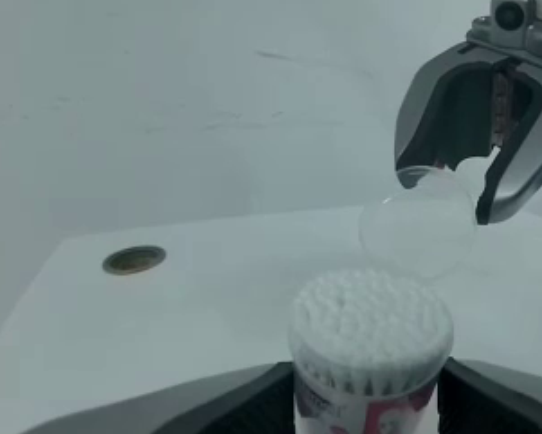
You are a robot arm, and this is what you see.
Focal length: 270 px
Pick the nearer of pixel <438, 33> and pixel <267, 53>.
Answer:
Pixel <267, 53>.
From the camera, how far is pixel <510, 271> (cm)?
Answer:
22.9 cm.
I want to know how far pixel <130, 233> is from pixel <267, 53>. I need it in cm.
Answer:
45.4 cm.
how far between pixel <510, 271> and pixel <438, 33>
I need it in cm.
Answer:
81.2 cm.
Is it more than 5.6 cm from the camera to pixel <299, 317>? Answer yes or no.
Answer:
Yes.
Depth of pixel <130, 233> from the viewer (cm)?
Answer:
37.8 cm.
